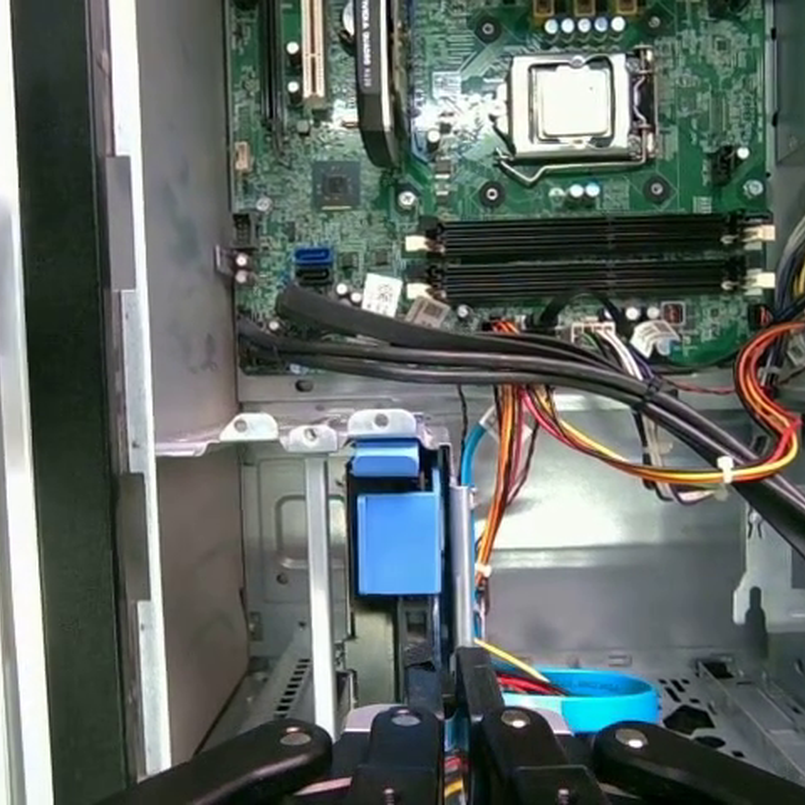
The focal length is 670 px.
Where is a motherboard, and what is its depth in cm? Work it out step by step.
Position in the image: (450, 163)
Edges: (230, 181), (765, 181)
Size in pixels = 765 - 230 = 535 px
True size ≈ 24.7 cm
Depth = focal length × true size / size in pixels = 670 × 24.7 / 535 = 30.9 cm
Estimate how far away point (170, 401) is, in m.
0.235
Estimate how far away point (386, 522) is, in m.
0.171
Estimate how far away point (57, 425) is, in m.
0.155
